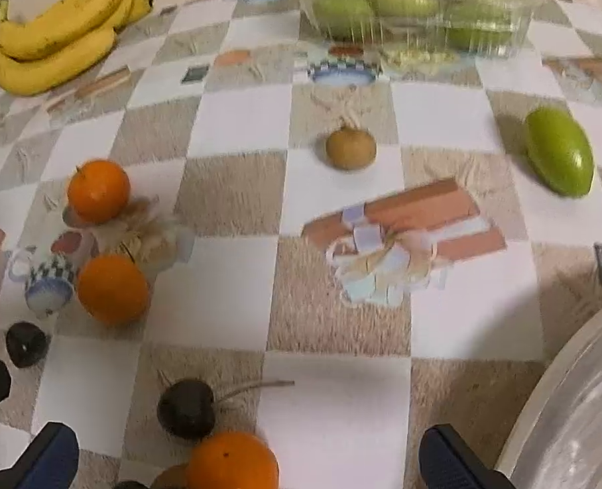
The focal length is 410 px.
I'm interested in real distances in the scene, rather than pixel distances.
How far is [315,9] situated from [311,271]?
8.11 inches

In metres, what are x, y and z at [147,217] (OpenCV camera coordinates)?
(-0.093, -0.019, 0.237)

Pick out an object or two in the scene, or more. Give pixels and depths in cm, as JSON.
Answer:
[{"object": "loose green fruit", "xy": [557, 152], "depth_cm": 18.5}, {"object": "small brown fruit", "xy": [351, 147], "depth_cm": 21.1}]

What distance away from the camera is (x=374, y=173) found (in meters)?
0.225

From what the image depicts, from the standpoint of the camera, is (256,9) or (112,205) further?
(256,9)

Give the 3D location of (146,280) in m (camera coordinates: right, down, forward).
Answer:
(-0.085, 0.019, 0.213)

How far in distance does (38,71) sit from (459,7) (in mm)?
395

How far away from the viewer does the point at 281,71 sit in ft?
0.932

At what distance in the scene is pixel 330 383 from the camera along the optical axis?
172mm

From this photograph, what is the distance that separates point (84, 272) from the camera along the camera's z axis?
18.4 cm

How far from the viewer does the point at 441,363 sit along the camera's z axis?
0.553 ft

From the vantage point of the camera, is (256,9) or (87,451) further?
(256,9)

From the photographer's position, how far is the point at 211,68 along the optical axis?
30.3 centimetres

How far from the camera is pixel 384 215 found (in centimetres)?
21.0

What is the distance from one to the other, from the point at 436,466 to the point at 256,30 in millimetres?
350

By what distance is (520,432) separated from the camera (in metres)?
0.120

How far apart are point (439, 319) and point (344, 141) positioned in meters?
0.102

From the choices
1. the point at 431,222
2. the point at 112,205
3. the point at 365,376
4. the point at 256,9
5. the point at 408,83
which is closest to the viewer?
the point at 365,376
